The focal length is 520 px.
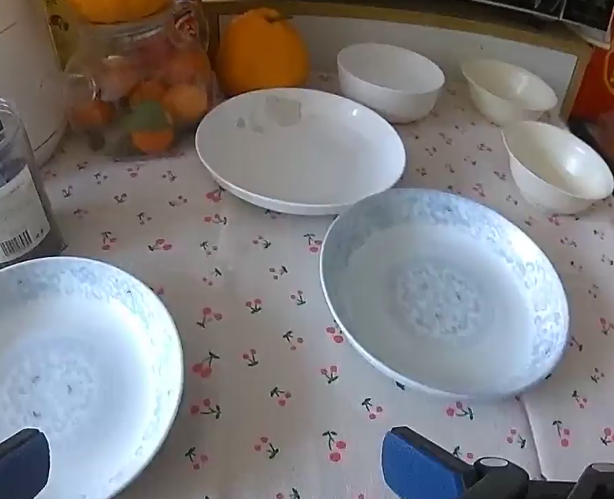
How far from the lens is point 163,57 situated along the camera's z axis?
1.319 ft

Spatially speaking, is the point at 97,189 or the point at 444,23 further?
the point at 444,23

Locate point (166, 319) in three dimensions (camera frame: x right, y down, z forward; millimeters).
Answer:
(-78, 38, 278)

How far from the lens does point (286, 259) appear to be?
36.2cm

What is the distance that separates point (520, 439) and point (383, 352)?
0.335 feet

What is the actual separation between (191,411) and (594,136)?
77.2 cm

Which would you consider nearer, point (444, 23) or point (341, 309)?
point (341, 309)

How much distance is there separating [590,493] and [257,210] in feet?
1.110

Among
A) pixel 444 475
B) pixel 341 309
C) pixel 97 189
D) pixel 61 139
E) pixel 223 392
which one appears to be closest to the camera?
pixel 444 475

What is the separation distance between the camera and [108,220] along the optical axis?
1.224 ft

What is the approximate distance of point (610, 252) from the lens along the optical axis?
41.0cm

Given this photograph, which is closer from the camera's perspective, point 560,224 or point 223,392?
point 223,392

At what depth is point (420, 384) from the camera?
26.7 cm

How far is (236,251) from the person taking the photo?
36.0 cm

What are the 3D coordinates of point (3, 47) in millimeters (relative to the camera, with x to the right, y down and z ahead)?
(-220, -162, 321)

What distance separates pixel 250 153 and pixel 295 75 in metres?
0.102

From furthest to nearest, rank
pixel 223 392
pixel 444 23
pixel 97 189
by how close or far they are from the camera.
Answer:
1. pixel 444 23
2. pixel 97 189
3. pixel 223 392

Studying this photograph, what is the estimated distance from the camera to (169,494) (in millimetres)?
236

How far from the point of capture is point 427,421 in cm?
28.4

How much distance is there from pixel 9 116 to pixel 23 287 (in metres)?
0.113

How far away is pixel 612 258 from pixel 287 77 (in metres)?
0.341

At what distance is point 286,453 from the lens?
26.1 cm

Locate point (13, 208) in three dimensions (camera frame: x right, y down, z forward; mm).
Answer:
(-182, -30, 287)
